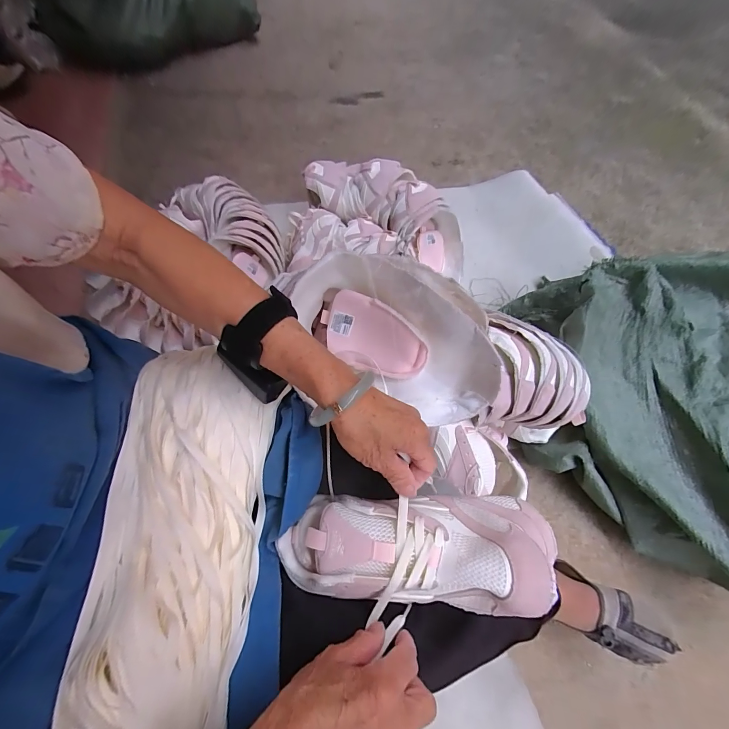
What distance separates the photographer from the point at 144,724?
23.2 centimetres

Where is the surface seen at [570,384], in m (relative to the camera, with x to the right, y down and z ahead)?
(0.298, 0.029, 0.502)

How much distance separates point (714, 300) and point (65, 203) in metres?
0.950

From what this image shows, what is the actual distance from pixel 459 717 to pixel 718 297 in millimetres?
858

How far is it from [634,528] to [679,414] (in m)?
0.213

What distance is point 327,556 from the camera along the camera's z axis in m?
0.304

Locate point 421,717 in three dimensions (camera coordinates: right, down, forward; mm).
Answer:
(39, 243, 239)

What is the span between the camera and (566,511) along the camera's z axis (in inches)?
26.63

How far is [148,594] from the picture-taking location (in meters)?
0.261

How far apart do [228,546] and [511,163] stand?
1.350 metres

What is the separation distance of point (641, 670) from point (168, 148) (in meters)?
1.893

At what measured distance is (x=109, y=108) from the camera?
1370 millimetres

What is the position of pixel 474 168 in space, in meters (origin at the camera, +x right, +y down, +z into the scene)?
(0.366, -0.655, 1.159)

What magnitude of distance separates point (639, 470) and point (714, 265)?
1.337ft

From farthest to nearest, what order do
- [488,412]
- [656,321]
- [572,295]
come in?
[572,295], [656,321], [488,412]

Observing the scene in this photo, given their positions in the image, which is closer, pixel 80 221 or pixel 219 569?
pixel 80 221

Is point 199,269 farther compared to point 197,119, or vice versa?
point 197,119

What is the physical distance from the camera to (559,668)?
570 mm

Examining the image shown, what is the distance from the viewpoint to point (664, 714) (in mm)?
548

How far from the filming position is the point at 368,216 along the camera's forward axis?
0.815 m

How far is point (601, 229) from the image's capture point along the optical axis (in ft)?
3.390

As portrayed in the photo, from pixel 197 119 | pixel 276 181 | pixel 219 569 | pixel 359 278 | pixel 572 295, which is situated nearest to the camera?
pixel 219 569
